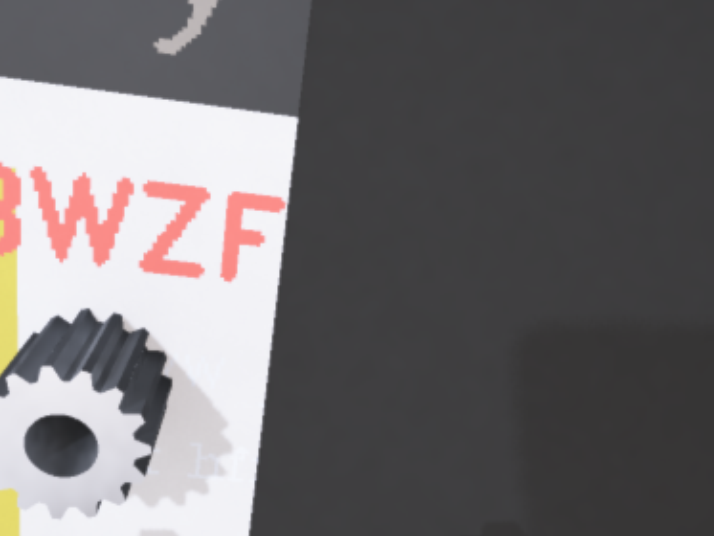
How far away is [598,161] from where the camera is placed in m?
0.13

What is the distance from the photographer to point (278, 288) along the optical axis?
0.13 meters

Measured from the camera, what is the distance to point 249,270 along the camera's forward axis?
12.9 centimetres

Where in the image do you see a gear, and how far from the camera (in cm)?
(87,393), 11.0 cm

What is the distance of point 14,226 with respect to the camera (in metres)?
0.12

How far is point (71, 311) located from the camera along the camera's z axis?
0.13 meters

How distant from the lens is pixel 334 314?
0.13 m

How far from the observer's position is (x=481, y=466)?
0.14 m

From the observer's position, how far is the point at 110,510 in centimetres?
14.2

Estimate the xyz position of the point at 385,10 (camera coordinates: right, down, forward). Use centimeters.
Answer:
(0.4, -3.7, 11.9)
